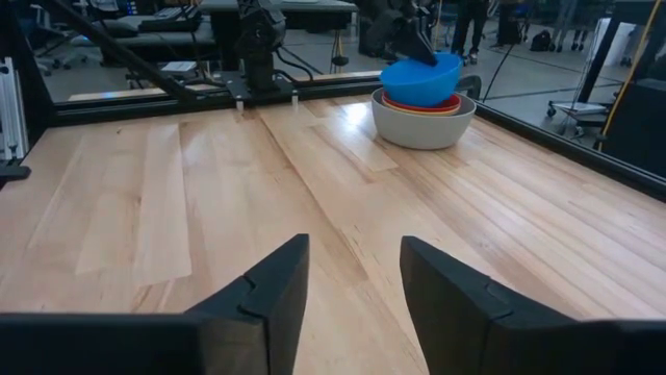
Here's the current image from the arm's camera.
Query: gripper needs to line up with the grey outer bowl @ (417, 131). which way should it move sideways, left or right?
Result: right
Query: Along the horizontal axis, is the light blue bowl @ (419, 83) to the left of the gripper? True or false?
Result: false
